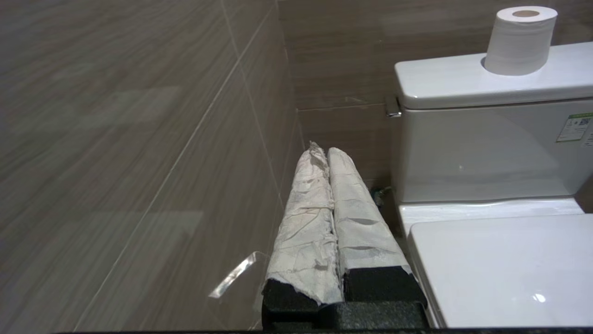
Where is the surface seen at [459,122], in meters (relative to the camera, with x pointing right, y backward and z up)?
(0.310, -0.572, 0.094)

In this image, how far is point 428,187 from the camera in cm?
69.6

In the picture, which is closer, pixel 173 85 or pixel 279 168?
pixel 173 85

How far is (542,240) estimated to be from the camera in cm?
61.3

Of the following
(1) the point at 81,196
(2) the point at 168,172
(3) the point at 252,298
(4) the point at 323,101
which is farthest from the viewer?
(4) the point at 323,101

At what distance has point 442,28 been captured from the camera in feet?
2.38

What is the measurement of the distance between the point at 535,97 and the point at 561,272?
33.6 centimetres

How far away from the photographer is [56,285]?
166 millimetres

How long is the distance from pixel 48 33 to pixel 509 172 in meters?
0.78

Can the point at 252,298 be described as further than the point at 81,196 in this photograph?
Yes

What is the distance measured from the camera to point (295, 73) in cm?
81.5

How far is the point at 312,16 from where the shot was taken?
71.9 cm

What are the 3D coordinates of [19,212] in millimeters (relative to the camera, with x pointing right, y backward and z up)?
(-143, -150, -21)

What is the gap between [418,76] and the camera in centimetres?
61.3

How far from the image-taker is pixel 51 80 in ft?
0.56

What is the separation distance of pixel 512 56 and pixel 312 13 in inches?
17.09
